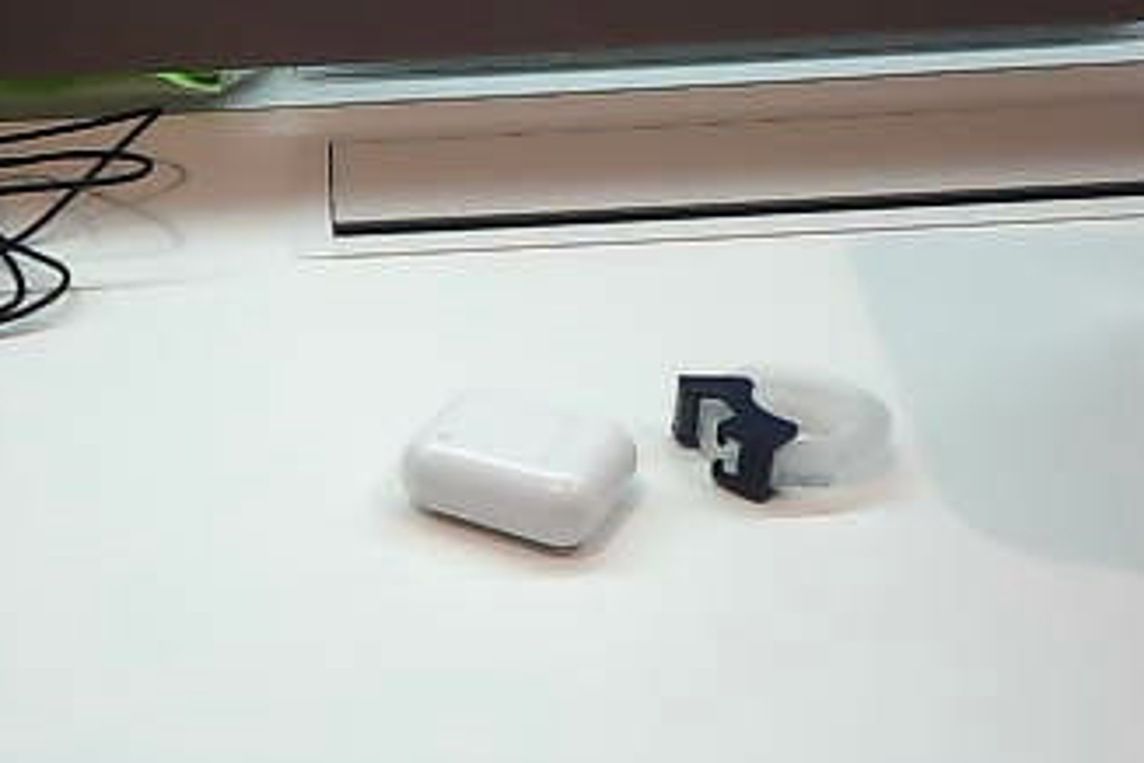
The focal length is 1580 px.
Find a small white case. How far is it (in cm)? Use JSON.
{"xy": [530, 470], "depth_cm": 39.5}
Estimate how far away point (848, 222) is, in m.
0.561
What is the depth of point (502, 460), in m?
0.397
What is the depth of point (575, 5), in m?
0.678
